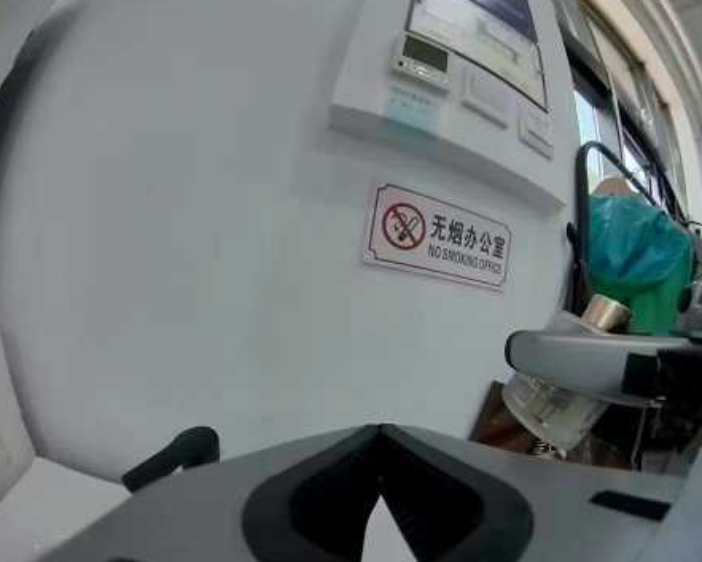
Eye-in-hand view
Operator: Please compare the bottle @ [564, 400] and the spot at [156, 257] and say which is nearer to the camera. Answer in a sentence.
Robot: The bottle @ [564, 400] is closer to the camera.
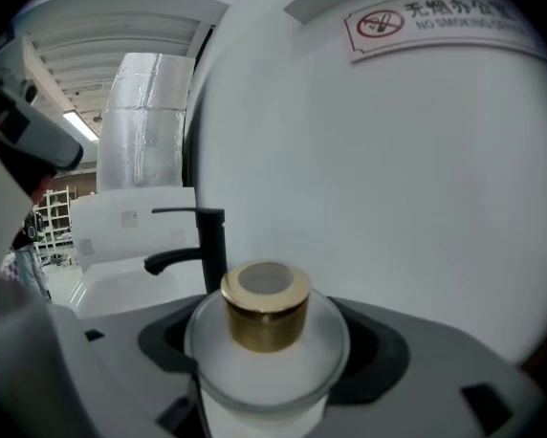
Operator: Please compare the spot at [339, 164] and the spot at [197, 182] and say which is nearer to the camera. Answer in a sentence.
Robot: The spot at [339, 164] is closer to the camera.
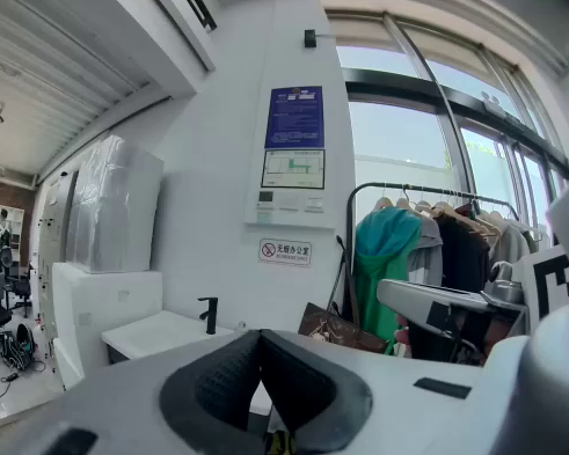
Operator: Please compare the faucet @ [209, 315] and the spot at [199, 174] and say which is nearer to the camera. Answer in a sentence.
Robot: The faucet @ [209, 315] is closer to the camera.
